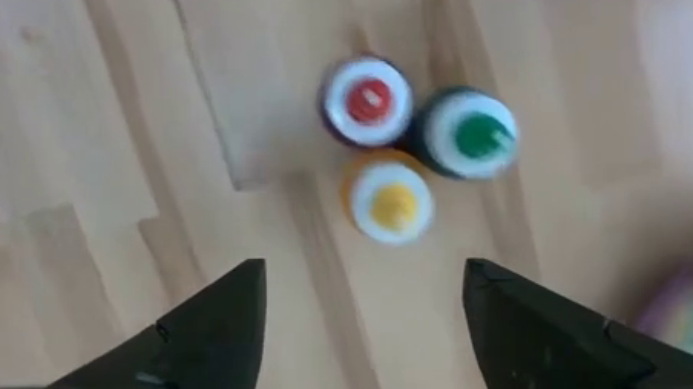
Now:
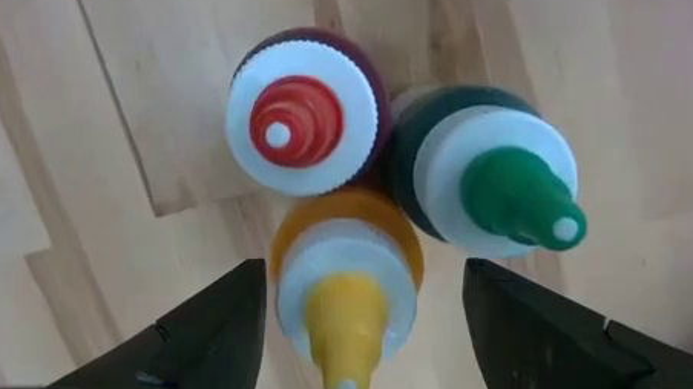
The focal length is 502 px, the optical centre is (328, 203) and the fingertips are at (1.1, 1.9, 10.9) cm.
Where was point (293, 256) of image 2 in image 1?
[353, 195]
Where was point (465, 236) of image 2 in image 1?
[460, 162]
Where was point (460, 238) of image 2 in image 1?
[459, 167]
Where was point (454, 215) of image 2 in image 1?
[454, 150]
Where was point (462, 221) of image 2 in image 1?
[458, 157]
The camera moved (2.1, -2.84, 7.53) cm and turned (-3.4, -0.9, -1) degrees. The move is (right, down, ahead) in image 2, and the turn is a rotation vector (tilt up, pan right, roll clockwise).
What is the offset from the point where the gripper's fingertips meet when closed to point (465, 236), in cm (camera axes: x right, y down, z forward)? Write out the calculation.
Same point in image 1: (460, 162)
Lens distortion: small
Corrected for the turn = (460, 162) rotated by (3.4, 0.9, 1) degrees = (470, 134)
Disparity in y = 134 - 236 = -102 px
Pixels from centre = 134 - 203 = -69 px
Depth = (focal length * move down - pixels from centre * move ahead) / disparity = (502 * (-2.84) - (-69) * 7.53) / (-102) = (-1425.68 - (-519.57)) / (-102) = -906.11 / (-102) = 8.9 cm
Right of the camera = (x - centre x) * depth / focal length = (465 - 328) * 8.9 / 502 = 2.4 cm
Down from the camera = (y - centre y) * depth / focal length = (236 - 203) * 8.9 / 502 = 0.6 cm
From the fingertips = (right, down, depth) - fingertips = (2.4, 0.6, 8.9) - (1.1, 1.9, 10.9) = (1.3, -1.3, -2.0) cm
Between the fingers? no
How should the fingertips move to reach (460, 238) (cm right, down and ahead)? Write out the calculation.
Same point in image 1: (459, 167)
Lens distortion: small
Corrected for the turn = (459, 167) rotated by (3.4, 0.9, 1) degrees = (469, 139)
Disparity in y = 139 - 238 = -99 px
Pixels from centre = 139 - 203 = -64 px
Depth = (focal length * move down - pixels from centre * move ahead) / disparity = (502 * (-2.84) - (-64) * 7.53) / (-99) = (-1425.68 - (-481.92)) / (-99) = -943.76 / (-99) = 9.5 cm
Right of the camera = (x - centre x) * depth / focal length = (460 - 328) * 9.5 / 502 = 2.5 cm
Down from the camera = (y - centre y) * depth / focal length = (238 - 203) * 9.5 / 502 = 0.7 cm
From the fingertips = (right, down, depth) - fingertips = (2.5, 0.7, 9.5) - (1.1, 1.9, 10.9) = (1.4, -1.2, -1.4) cm
Between the fingers? maybe
